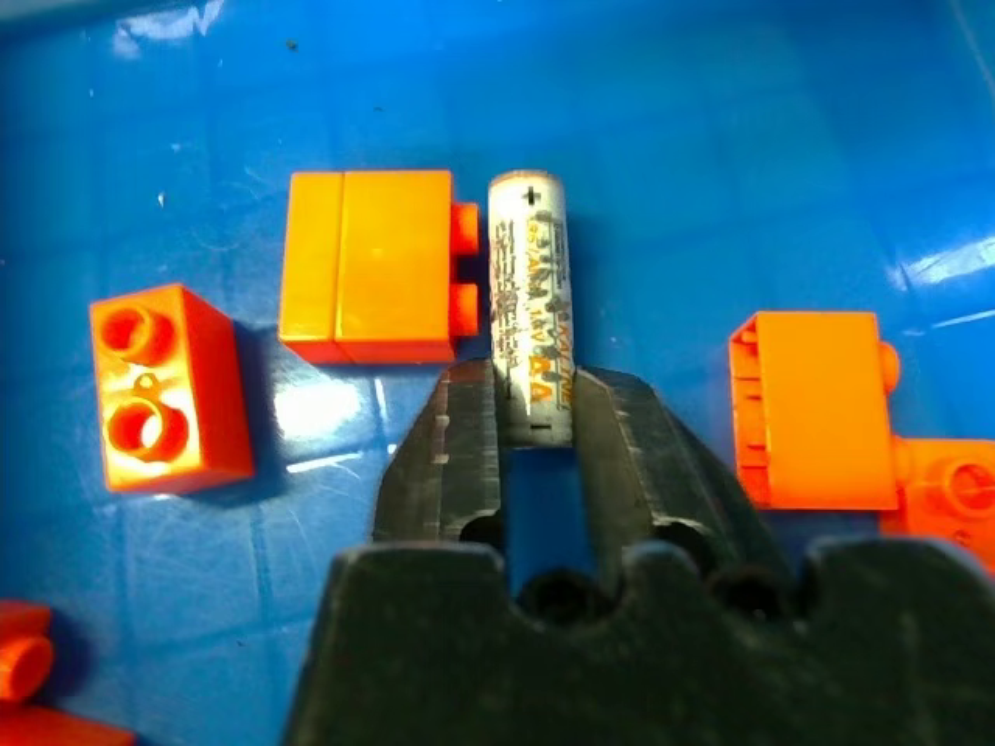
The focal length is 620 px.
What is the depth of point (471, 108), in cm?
12.4
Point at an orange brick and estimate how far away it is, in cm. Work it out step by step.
Location: (174, 431)
Edges: (99, 400), (240, 379)
Size in pixels = √((240 - 99)² + (400 - 379)²) = 143 px
Physical size ≈ 2.2 cm
Depth = focal length × physical size / size in pixels = 620 × 2.2 / 143 = 9.5 cm
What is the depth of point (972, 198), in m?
0.122
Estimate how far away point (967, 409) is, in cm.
10.5
